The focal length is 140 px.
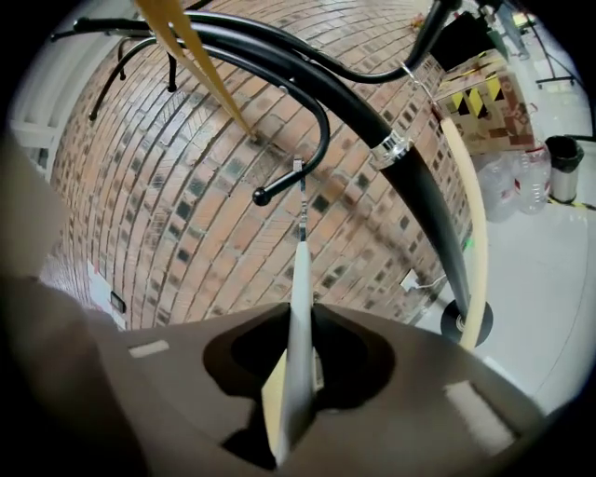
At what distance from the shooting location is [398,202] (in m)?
0.425

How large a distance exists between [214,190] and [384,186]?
498 millimetres

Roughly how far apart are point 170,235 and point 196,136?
0.282 m

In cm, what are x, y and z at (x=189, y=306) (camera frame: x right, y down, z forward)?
(-38.1, 24.6, 37.6)

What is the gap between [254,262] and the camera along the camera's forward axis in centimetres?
38.4

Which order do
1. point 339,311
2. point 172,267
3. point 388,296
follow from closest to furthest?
point 339,311 → point 172,267 → point 388,296

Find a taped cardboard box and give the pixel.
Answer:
[485, 98]

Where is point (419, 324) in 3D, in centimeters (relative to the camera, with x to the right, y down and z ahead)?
(78.7, 59.6, 67.4)

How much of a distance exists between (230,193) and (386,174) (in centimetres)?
34.1

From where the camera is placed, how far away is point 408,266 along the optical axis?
0.505 metres

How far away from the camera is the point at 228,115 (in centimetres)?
28.0

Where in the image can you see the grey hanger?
[296, 325]

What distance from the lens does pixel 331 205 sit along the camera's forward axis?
386mm

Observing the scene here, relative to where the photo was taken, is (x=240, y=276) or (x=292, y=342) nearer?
(x=292, y=342)

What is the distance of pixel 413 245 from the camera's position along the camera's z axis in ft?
1.589

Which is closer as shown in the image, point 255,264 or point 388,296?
point 255,264

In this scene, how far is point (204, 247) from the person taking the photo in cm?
34.8

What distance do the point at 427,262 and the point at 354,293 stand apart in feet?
1.376

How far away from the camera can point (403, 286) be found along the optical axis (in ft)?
1.721
